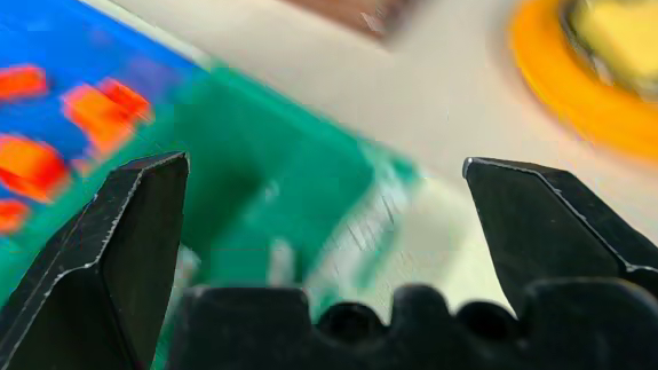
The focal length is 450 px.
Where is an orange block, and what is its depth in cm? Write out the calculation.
Position in the image: (29, 167)
Edges: (6, 186), (44, 144)
Size in the image = √((44 − 6)² + (186 − 144)²) = 57 px
Real size ≈ 3.2 cm
Depth = focal length × real size ÷ size in the image = 450 × 3.2 ÷ 57 = 25.3 cm
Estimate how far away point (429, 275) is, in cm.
21.2
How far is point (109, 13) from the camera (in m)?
0.342
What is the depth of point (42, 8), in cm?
34.6
